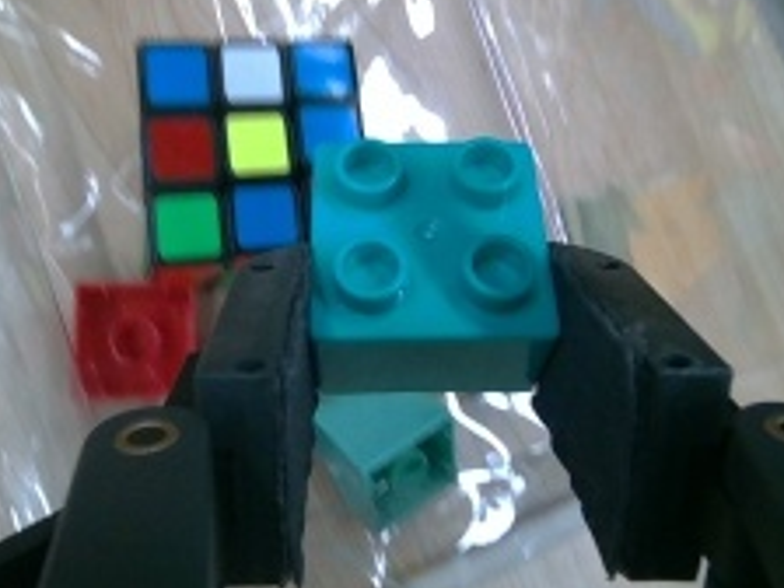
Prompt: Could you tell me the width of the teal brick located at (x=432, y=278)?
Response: Just about 3.0 centimetres.

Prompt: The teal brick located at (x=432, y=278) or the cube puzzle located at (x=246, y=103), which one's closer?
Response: Looks like the teal brick.

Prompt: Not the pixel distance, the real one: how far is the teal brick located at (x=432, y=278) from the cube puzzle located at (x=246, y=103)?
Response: About 10.6 centimetres, straight-line.

